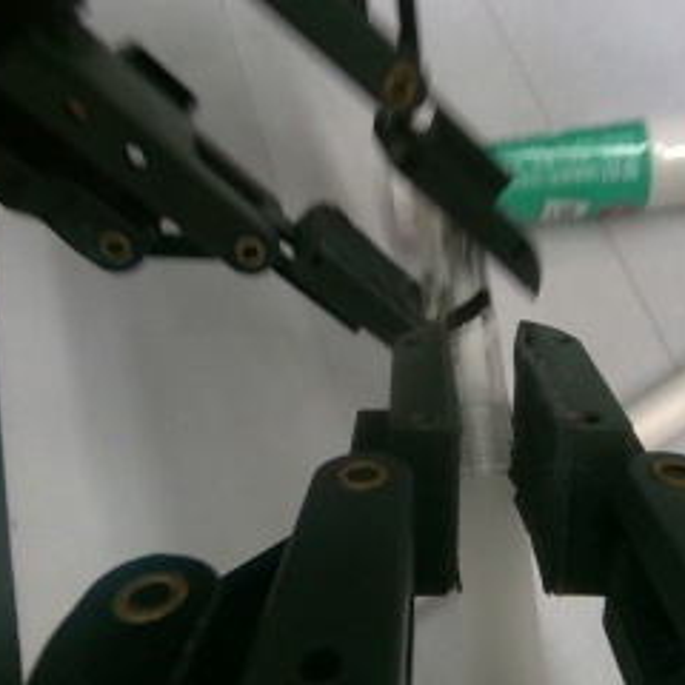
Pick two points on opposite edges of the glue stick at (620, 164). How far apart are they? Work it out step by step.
Real size ≈ 2.3 cm
Endpoints: (615, 124), (626, 209)
Size in the image = √((626 − 615)² + (209 − 124)²) = 86 px
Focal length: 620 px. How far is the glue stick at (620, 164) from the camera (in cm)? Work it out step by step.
Distance = focal length × real size ÷ size in the image = 620 × 2.3 ÷ 86 = 16.6 cm
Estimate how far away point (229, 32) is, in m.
0.237
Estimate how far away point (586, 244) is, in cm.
18.7
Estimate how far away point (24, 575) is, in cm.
18.1
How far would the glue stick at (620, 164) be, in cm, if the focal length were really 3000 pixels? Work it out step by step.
Distance = focal length × real size ÷ size in the image = 3000 × 2.3 ÷ 86 = 80.2 cm
